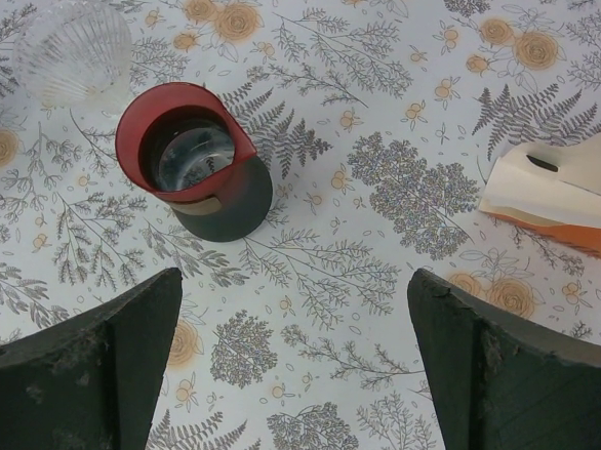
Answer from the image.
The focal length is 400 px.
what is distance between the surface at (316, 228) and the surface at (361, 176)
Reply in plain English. Between the surface at (316, 228) and the surface at (361, 176), the distance is 62mm.
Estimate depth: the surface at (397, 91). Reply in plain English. The distance from the camera to the surface at (397, 91) is 379mm.
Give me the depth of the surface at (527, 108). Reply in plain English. From the viewpoint of this photo, the surface at (527, 108) is 370mm away.
